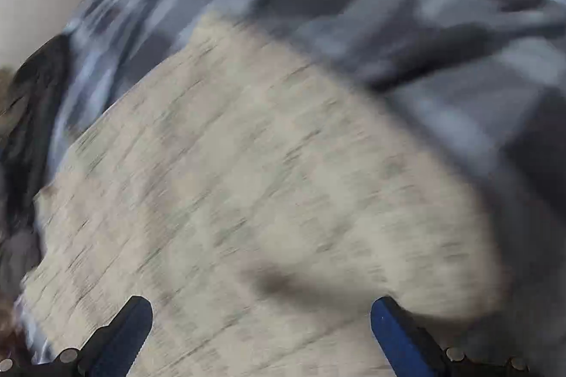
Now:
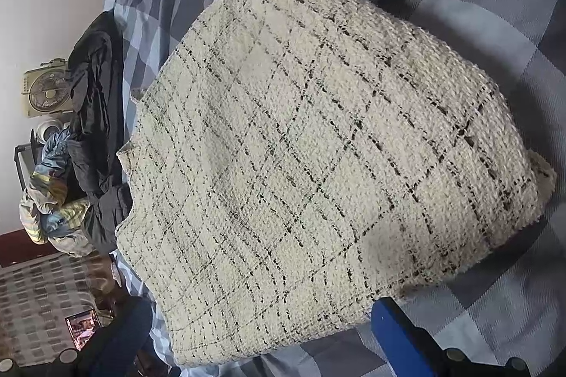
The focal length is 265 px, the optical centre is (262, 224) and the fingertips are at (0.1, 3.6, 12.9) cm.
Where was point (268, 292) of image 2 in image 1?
out of view
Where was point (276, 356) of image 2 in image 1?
out of view
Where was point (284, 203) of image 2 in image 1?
[234, 295]
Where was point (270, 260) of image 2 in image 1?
[208, 348]
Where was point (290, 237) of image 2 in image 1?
[236, 328]
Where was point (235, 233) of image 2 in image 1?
[166, 316]
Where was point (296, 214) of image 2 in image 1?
[247, 306]
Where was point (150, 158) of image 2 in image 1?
[73, 209]
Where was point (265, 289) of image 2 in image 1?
out of view
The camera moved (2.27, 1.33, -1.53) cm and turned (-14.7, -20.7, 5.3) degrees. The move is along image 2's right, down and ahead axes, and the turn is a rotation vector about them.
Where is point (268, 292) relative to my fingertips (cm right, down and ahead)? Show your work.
Same point in image 1: out of view, so can't triangulate
Depth by eye ≈ 18.8 cm
Right of the camera = (x − centre x) × depth / focal length = (268 − 262) × 18.8 / 265 = 0.4 cm
Down from the camera = (y − centre y) × depth / focal length = (292 − 224) × 18.8 / 265 = 4.8 cm
Offset = (right, down, depth) − fingertips = (0.4, 4.8, 18.8) − (0.1, 3.6, 12.9) = (0.3, 1.2, 5.9) cm
Between the fingers? no
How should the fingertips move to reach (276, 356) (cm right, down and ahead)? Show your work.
Same point in image 1: out of view, so can't triangulate
Depth by eye ≈ 24.7 cm
Right of the camera ≈ 1.4 cm
Down from the camera ≈ 13.4 cm
Offset = (right, down, depth) − fingertips = (1.4, 13.4, 24.7) − (0.1, 3.6, 12.9) = (1.3, 9.8, 11.8) cm
Between the fingers? no
